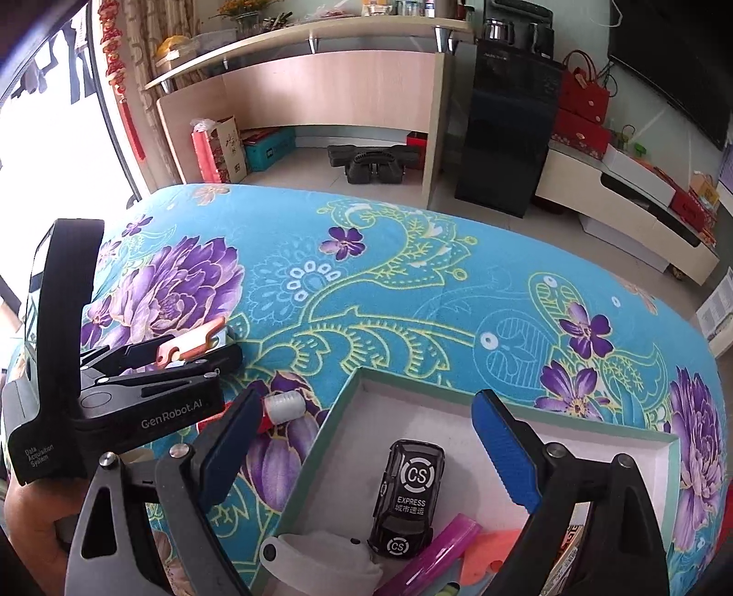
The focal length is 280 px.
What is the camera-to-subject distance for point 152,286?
0.248 metres

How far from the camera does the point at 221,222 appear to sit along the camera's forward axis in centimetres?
30.5

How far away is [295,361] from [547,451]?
172 millimetres

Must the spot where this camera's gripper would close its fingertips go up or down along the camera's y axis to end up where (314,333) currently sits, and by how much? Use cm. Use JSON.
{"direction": "up", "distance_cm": 2.2}

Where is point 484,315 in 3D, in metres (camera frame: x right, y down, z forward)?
(0.096, 0.000, 0.213)

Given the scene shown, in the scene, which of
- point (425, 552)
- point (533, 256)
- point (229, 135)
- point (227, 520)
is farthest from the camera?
point (229, 135)

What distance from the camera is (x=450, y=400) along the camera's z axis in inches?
6.29

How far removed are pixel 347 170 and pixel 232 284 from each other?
3.330ft

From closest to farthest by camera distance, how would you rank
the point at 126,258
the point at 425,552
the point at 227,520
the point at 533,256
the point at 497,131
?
the point at 425,552 → the point at 227,520 → the point at 533,256 → the point at 126,258 → the point at 497,131

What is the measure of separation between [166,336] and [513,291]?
0.305m

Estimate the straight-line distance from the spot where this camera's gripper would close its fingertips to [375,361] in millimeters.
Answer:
69

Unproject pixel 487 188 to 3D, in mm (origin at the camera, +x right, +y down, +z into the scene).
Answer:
(506, -526, 996)

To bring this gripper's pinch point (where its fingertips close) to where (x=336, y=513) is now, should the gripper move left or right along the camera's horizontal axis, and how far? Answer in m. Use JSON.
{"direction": "left", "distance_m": 0.018}

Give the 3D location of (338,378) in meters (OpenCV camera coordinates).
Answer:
(-0.019, 0.044, 0.192)

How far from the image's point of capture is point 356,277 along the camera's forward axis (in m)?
0.239

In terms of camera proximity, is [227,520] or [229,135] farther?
[229,135]

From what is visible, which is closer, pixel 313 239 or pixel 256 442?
pixel 256 442

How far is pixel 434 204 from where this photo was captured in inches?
42.17

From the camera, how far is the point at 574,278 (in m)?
0.232

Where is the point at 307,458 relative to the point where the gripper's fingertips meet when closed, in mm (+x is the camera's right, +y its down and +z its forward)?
(-31, 39, 3)

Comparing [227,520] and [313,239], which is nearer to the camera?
[227,520]

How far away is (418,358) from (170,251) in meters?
0.314

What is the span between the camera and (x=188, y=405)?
0.368 feet

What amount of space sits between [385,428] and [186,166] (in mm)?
1545

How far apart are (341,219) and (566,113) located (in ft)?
4.041

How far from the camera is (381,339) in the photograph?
0.207 metres

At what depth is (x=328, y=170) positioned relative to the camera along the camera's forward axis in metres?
1.246
